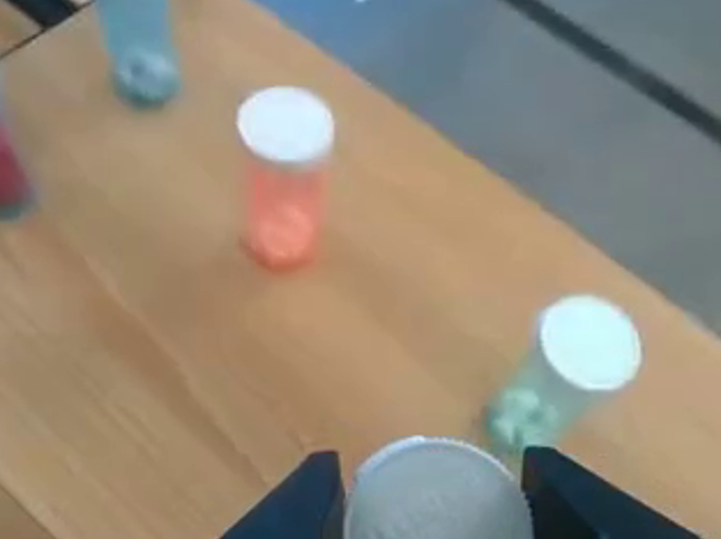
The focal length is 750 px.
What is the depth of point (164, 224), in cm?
26.3
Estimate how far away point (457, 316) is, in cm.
26.1
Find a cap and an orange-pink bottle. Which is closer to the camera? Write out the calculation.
Cap: at (436, 526), depth ~ 9.2 cm
Orange-pink bottle: at (289, 130), depth ~ 20.4 cm
Comparison: 9.2 < 20.4
Answer: cap
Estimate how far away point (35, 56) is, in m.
0.288
